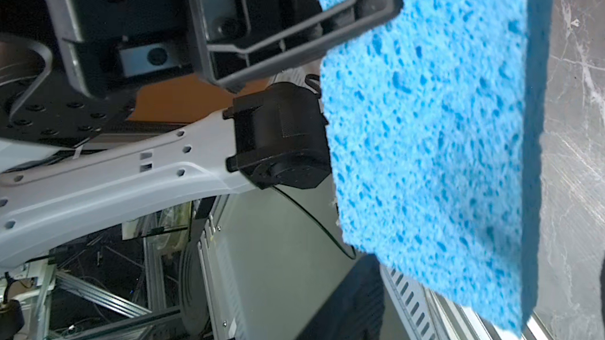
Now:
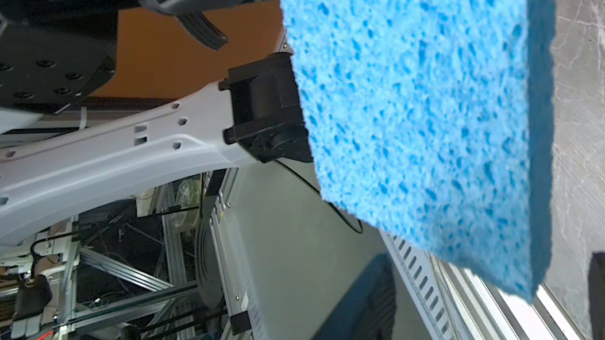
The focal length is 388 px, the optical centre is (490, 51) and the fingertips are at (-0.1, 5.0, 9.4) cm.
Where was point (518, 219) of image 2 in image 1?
[512, 272]
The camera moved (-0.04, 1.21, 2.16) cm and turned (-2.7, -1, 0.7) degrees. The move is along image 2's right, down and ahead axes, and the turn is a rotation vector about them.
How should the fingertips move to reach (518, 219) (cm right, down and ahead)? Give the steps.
In image 1: (512, 272)
Lens distortion: small, but non-square pixels can throw off triangulation
Depth ~ 9.2 cm
Right of the camera ~ 0.7 cm
Down from the camera ~ 3.8 cm
Offset = (right, down, depth) - fingertips = (0.7, 3.8, 9.2) - (-0.1, 5.0, 9.4) = (0.8, -1.2, -0.2) cm
Between the fingers? maybe
